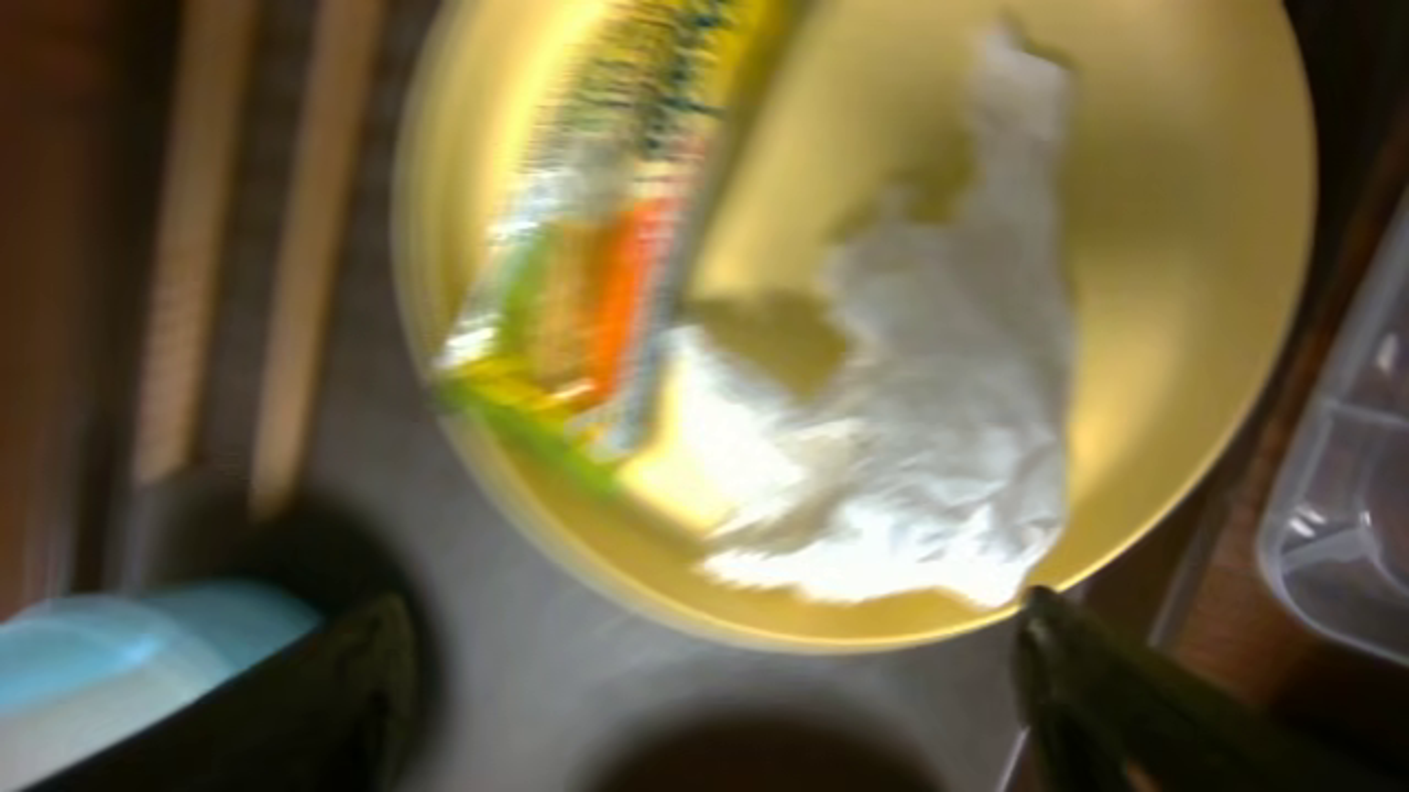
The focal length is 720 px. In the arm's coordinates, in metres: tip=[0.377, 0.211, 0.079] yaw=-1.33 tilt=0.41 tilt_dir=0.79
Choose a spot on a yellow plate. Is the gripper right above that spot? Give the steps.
Yellow plate: pixel (1192, 135)
Spot straight below the gripper: (772, 508)
Error right in the image ≈ 0.083 m
Error up in the image ≈ 0.082 m
Image right, in the arm's axes = (cos(yaw), sin(yaw)) = (cos(-1.33), sin(-1.33)) = (0.238, -0.971)
Image up, in the arm's axes = (-sin(yaw), cos(yaw)) = (0.971, 0.238)
Move = error right × image right + error up × image up = 0.083 × (0.238, -0.971) + 0.082 × (0.971, 0.238) = (0.099, -0.061) m
Goal = tip + move = (0.377, 0.211) + (0.099, -0.061) = (0.476, 0.150) m
Length of the move = √(0.099² + (-0.061)²) = 0.116 m
Lined up (within 0.02 m)? 0.116 ≥ 0.02, so no
